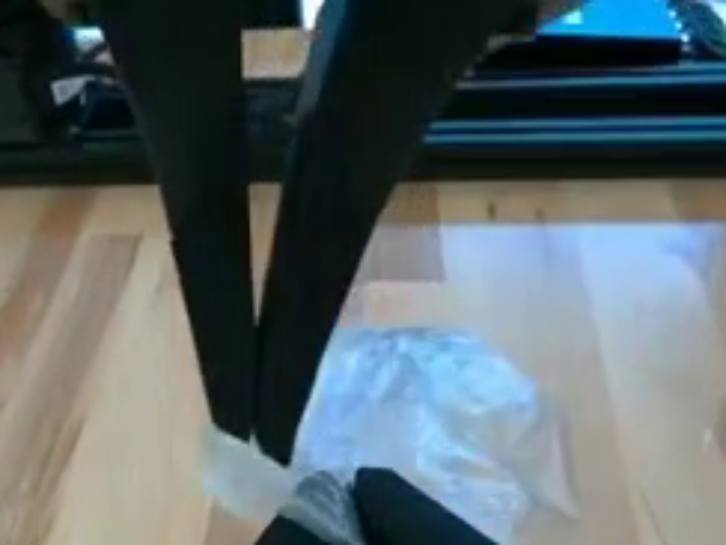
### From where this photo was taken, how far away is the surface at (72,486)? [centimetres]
I'd say 31.2 centimetres.

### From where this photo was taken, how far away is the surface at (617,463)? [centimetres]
I'd say 32.0 centimetres.

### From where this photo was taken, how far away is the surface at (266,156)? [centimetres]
I'd say 45.9 centimetres.

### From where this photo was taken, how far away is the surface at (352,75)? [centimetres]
I'd say 12.4 centimetres.

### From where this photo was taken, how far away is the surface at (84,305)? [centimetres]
I'd say 39.3 centimetres.

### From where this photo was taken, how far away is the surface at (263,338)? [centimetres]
I'd say 13.3 centimetres.

